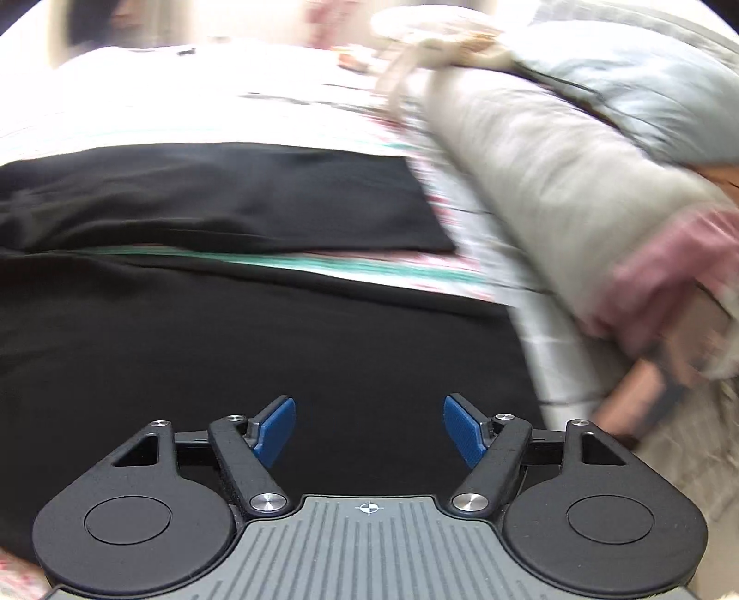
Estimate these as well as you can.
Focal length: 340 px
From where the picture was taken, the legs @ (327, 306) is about 26 cm away.
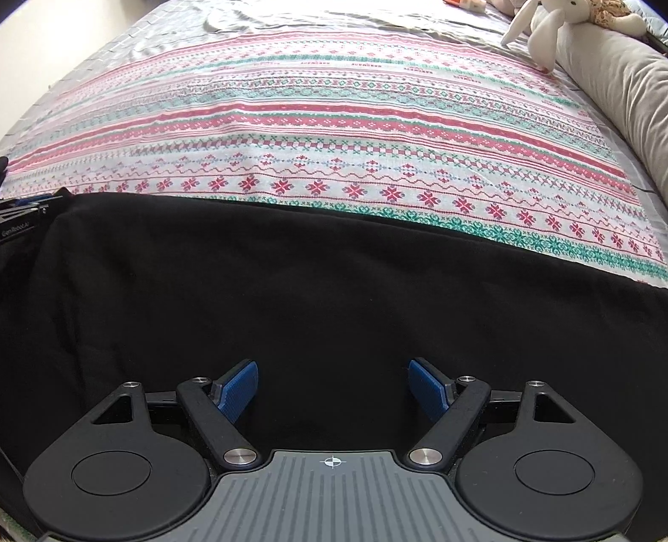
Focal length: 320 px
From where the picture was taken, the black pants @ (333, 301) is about 17 cm away.
